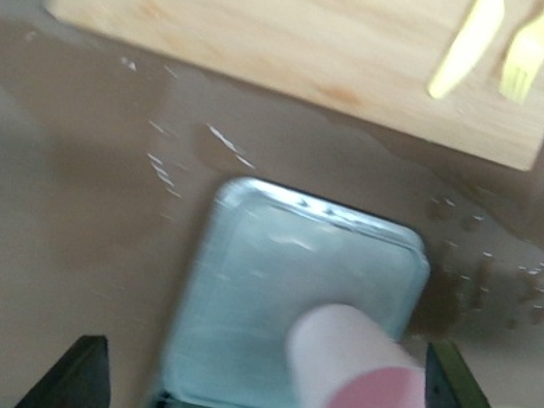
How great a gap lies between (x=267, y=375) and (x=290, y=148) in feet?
0.497

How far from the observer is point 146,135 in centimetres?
34.1

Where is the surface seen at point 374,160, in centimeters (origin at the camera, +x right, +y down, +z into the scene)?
(7.2, -3.0, 37.0)

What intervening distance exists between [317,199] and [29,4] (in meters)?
0.208

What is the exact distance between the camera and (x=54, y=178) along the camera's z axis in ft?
1.117

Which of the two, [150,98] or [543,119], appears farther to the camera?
[543,119]

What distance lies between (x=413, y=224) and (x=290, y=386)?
0.142 meters

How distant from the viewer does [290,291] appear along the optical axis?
34.8 centimetres

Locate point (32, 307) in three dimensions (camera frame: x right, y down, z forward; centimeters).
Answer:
(-15.5, 6.7, 36.5)

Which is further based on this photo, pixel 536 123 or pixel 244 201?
pixel 536 123

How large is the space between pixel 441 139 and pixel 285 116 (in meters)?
0.109

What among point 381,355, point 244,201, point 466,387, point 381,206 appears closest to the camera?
point 466,387

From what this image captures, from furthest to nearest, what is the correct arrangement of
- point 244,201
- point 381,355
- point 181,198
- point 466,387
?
point 181,198, point 244,201, point 381,355, point 466,387

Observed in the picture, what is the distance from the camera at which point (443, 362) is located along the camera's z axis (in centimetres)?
13.5

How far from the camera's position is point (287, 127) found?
0.353 meters

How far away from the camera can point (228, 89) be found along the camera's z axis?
1.114ft

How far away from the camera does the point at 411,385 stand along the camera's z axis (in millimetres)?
293

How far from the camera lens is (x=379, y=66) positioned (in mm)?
335

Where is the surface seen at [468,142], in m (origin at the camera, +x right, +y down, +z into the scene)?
(0.137, -0.043, 0.366)

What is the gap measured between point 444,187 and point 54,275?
0.895 feet

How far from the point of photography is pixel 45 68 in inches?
12.57

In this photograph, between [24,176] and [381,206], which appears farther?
[381,206]

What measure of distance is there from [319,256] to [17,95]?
0.206 m
